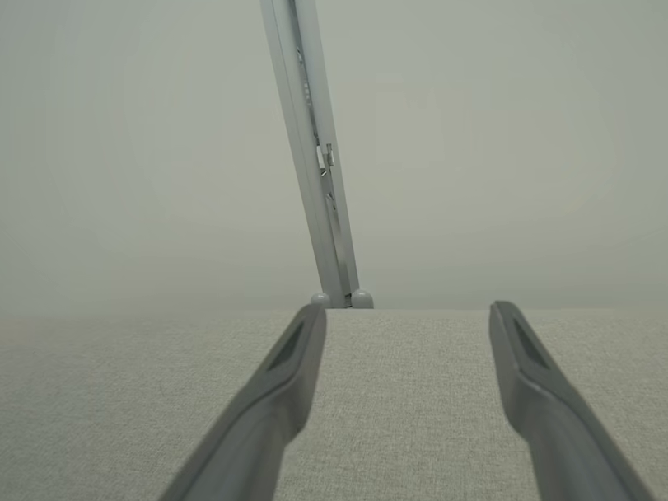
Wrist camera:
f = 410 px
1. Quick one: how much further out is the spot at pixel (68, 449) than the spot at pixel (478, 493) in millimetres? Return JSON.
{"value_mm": 98}
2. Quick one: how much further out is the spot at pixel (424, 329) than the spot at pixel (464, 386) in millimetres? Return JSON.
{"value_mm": 94}
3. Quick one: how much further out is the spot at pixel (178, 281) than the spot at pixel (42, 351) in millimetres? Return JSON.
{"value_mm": 397}
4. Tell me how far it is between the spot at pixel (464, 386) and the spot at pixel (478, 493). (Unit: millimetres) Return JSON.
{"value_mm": 91}
